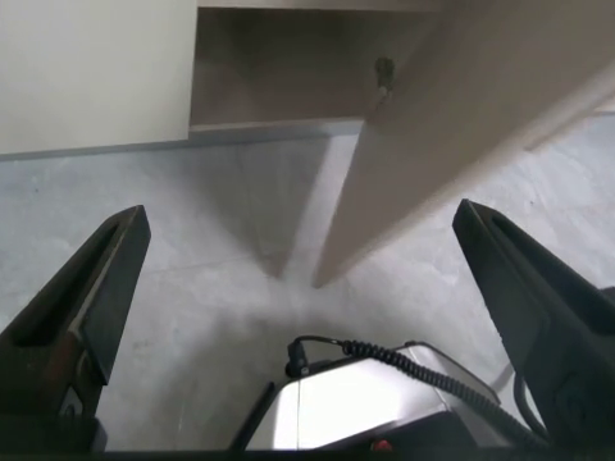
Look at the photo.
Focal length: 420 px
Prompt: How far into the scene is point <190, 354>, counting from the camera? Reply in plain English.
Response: Depth: 728 millimetres.

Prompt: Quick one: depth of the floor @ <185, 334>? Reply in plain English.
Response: I'd estimate 732 millimetres.

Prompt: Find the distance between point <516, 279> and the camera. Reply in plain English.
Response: That's 101 millimetres.

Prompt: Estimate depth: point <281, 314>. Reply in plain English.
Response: Looks like 812 millimetres.

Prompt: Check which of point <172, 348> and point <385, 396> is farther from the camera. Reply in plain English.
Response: Point <172, 348> is further.

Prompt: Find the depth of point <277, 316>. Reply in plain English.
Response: I'd say 808 millimetres.

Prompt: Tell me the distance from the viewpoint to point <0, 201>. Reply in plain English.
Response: 667 millimetres from the camera.

